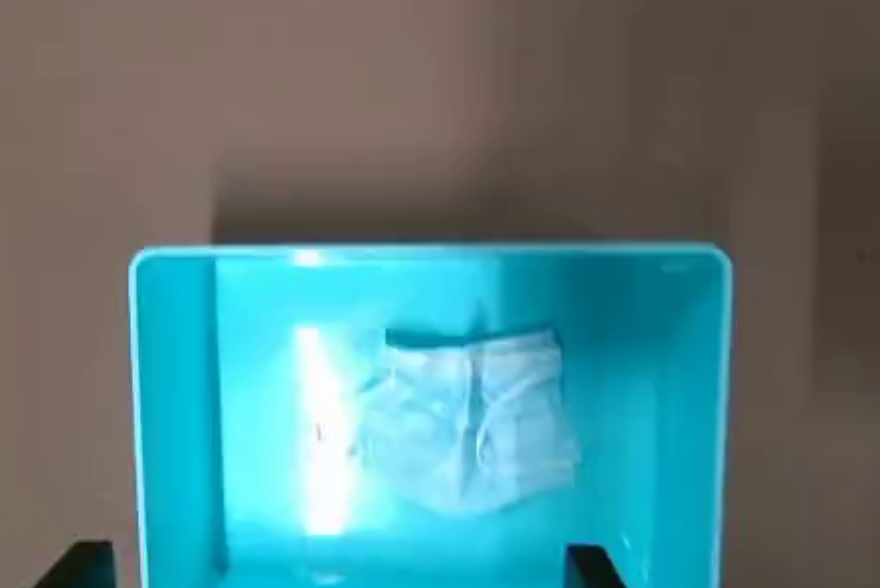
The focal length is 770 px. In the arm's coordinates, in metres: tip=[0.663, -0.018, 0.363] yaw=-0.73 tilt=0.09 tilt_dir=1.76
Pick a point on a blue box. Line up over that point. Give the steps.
Blue box: pixel (287, 565)
Spot straight below the gripper: (419, 348)
Error right in the image: about -0.094 m
Error up in the image: about -0.156 m
Image right, in the arm's axes = (cos(yaw), sin(yaw)) = (cos(-0.73), sin(-0.73)) = (0.745, -0.667)
Image up, in the arm's axes = (-sin(yaw), cos(yaw)) = (0.667, 0.745)
Move = error right * image right + error up * image up = -0.094 * (0.745, -0.667) + (-0.156) * (0.667, 0.745) = (-0.174, -0.054) m
Goal = tip + move = (0.663, -0.018) + (-0.174, -0.054) = (0.489, -0.072) m
Length of the move = sqrt((-0.174)^2 + (-0.054)^2) = 0.182 m
Lined up before the move (within 0.02 m)? 0.182 >= 0.02, so no
